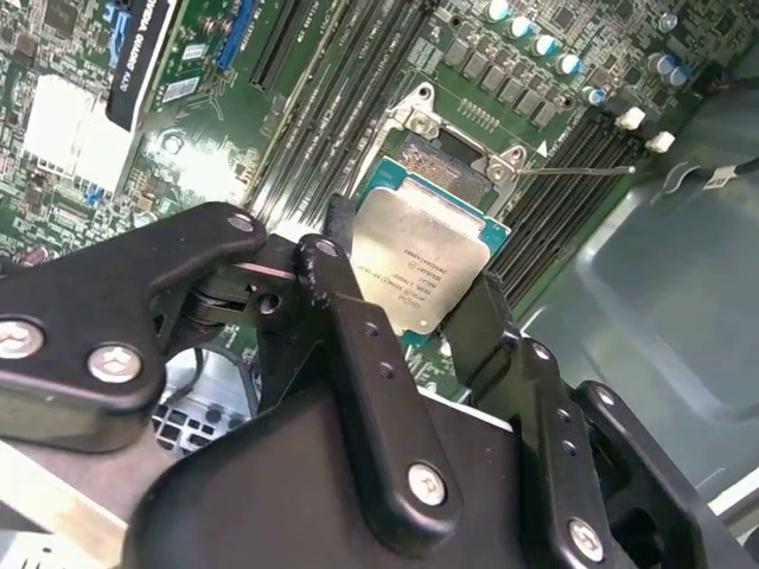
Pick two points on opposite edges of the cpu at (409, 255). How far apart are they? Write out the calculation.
Real size ≈ 4.1 cm
Opposite edges: (355, 222), (466, 290)
Size in pixels = √((466 − 355)² + (290 − 222)²) = 130 px
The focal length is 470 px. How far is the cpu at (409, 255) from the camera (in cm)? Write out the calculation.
Distance from the camera = focal length × real size ÷ size in pixels = 470 × 4.1 ÷ 130 = 14.8 cm
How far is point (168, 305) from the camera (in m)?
0.083
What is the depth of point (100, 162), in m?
0.227
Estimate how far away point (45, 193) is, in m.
0.243
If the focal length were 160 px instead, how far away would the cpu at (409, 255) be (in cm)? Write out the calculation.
Distance from the camera = focal length × real size ÷ size in pixels = 160 × 4.1 ÷ 130 = 5.0 cm
